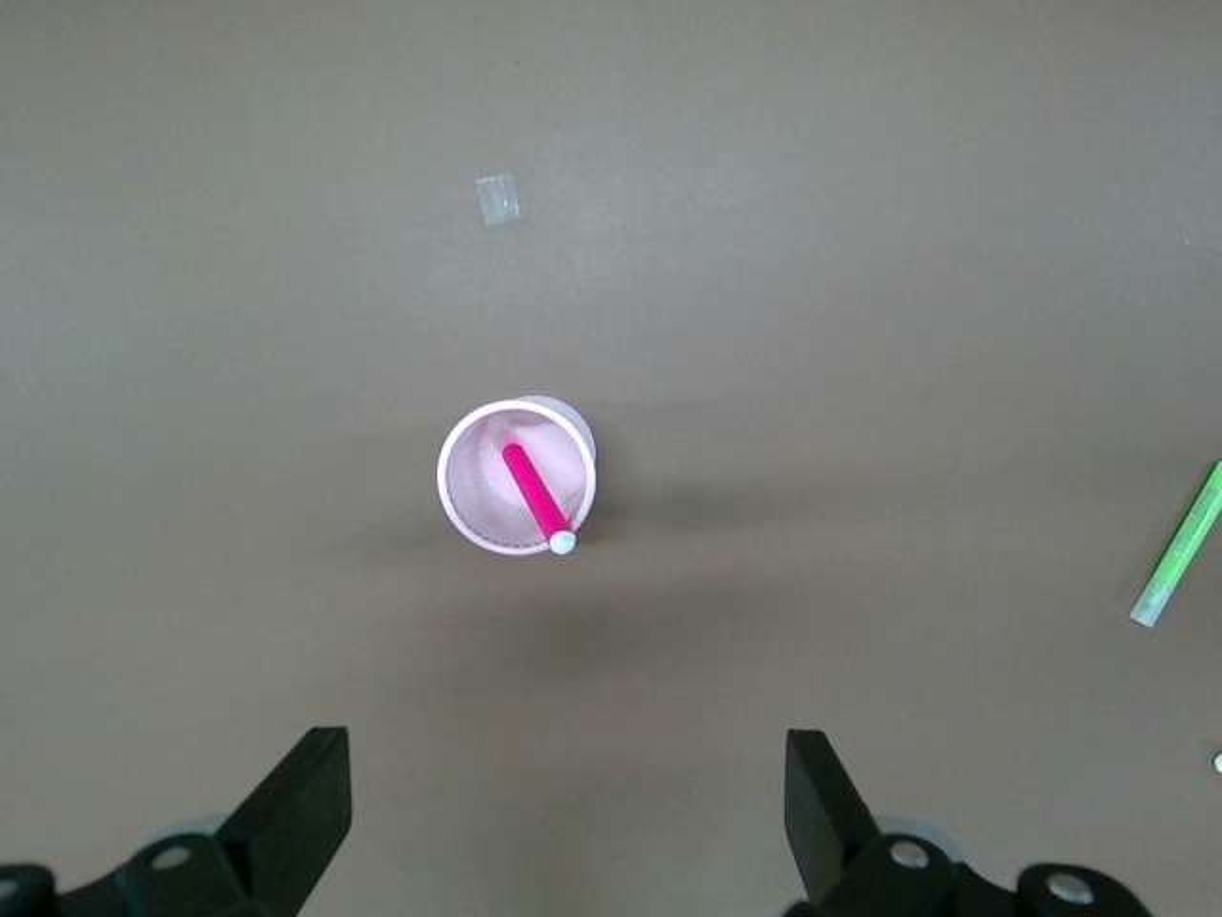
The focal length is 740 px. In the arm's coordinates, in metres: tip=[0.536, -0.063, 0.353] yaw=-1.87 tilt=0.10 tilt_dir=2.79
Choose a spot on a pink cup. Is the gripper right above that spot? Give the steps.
Pink cup: at (514, 478)
Going straight down, the gripper lands at: (604, 461)
Offset right in the image: about -0.055 m
Offset up in the image: about 0.000 m
Image right, in the arm's axes = (cos(yaw), sin(yaw)) = (cos(-1.87), sin(-1.87)) = (-0.295, -0.956)
Image up, in the arm's axes = (-sin(yaw), cos(yaw)) = (0.956, -0.295)
Move = offset right * image right + offset up * image up = -0.055 * (-0.295, -0.956) + 0.000 * (0.956, -0.295) = (0.016, 0.053) m
New position = tip + move = (0.536, -0.063) + (0.016, 0.053) = (0.552, -0.010) m
Distance to move = sqrt(0.016^2 + 0.053^2) = 0.055 m
Lined up (within 0.02 m)? 0.055 >= 0.02, so no
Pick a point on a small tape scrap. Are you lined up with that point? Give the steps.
Small tape scrap: at (497, 199)
Going straight down, the gripper lands at: (604, 461)
Offset right in the image: about -0.067 m
Offset up in the image: about 0.177 m
Image right, in the arm's axes = (cos(yaw), sin(yaw)) = (cos(-1.87), sin(-1.87)) = (-0.295, -0.956)
Image up, in the arm's axes = (-sin(yaw), cos(yaw)) = (0.956, -0.295)
Move = offset right * image right + offset up * image up = -0.067 * (-0.295, -0.956) + 0.177 * (0.956, -0.295) = (0.189, 0.012) m
New position = tip + move = (0.536, -0.063) + (0.189, 0.012) = (0.725, -0.051) m
Distance to move = sqrt(0.189^2 + 0.012^2) = 0.189 m
Lined up (within 0.02 m)? 0.189 >= 0.02, so no
